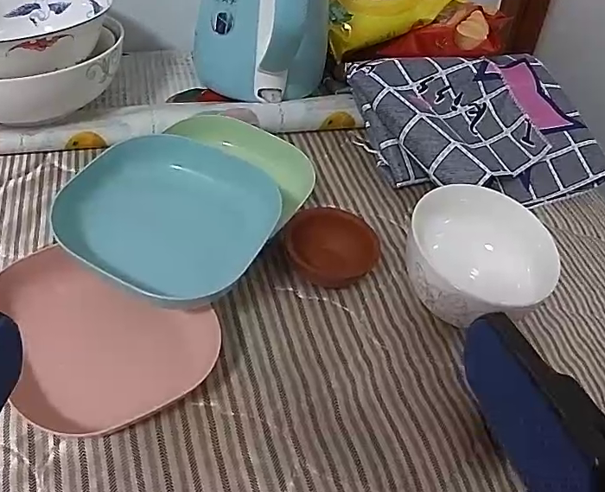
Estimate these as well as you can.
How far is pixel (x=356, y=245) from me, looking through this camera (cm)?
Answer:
41.6
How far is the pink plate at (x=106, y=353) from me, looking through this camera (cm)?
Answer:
32.8
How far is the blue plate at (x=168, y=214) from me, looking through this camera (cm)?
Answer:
37.4
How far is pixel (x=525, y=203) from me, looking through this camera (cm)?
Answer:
51.3
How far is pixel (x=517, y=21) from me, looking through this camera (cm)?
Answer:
73.8
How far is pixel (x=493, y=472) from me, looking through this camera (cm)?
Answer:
31.8
